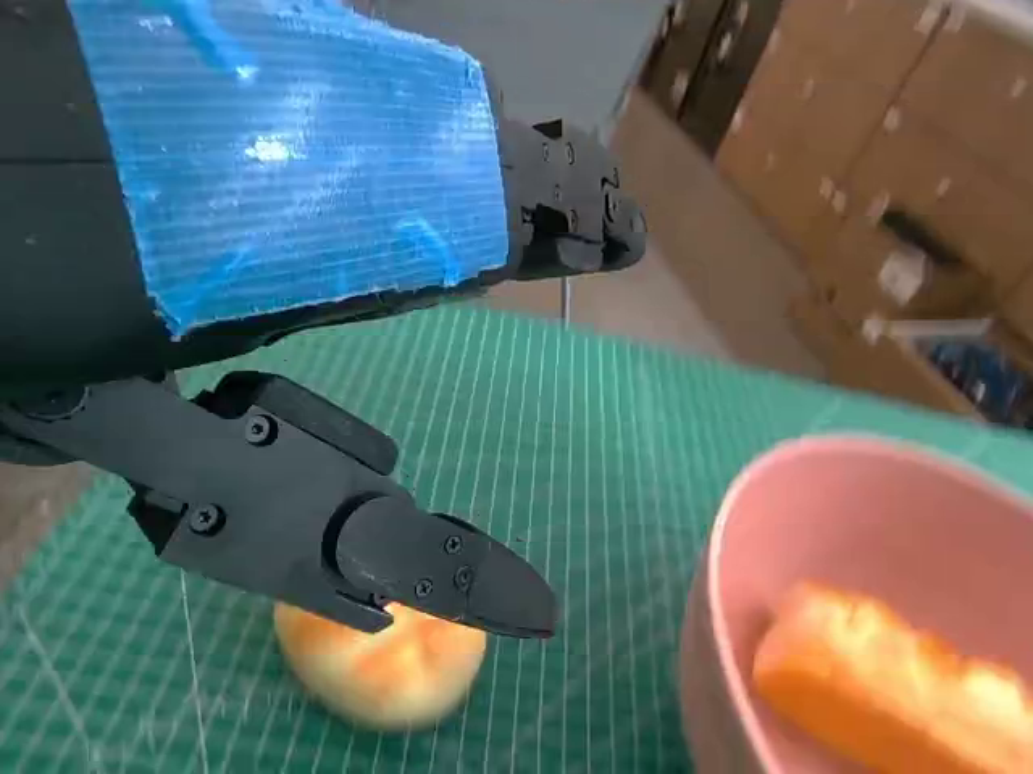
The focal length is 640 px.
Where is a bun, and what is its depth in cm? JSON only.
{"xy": [380, 665], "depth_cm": 21.0}
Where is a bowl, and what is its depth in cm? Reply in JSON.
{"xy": [759, 534], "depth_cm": 25.0}
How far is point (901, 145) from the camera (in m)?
1.708
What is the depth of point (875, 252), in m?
1.683
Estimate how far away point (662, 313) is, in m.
1.713
